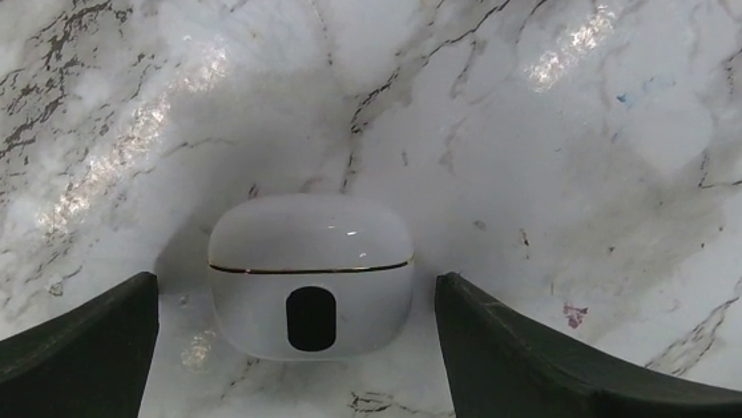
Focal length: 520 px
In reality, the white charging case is 2 inches wide.
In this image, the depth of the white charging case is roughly 5 inches.
